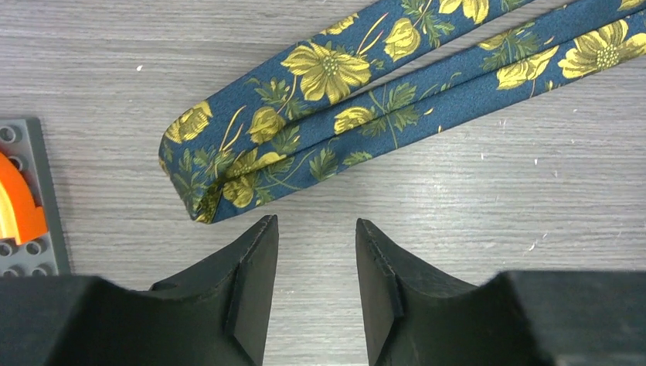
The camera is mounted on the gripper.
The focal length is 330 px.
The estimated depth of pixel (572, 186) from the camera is 210mm.
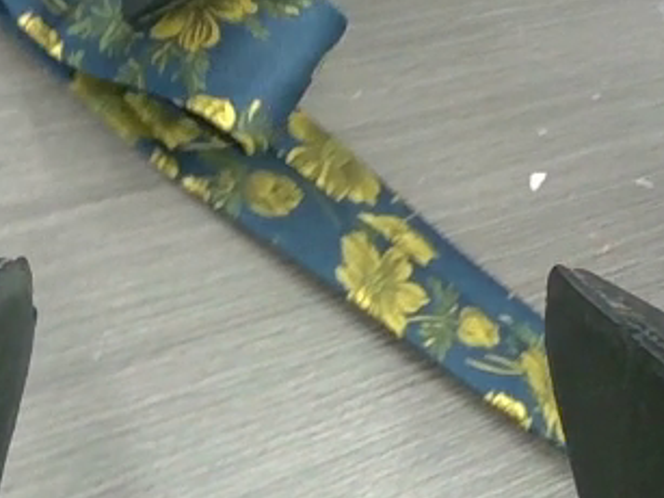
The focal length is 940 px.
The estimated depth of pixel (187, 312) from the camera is 365mm.
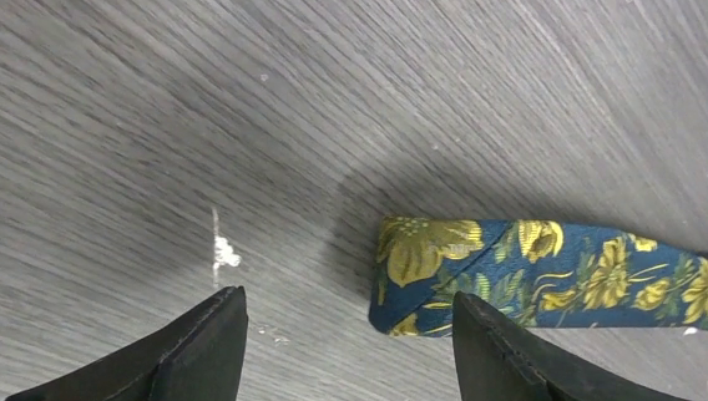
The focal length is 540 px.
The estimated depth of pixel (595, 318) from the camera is 239mm.
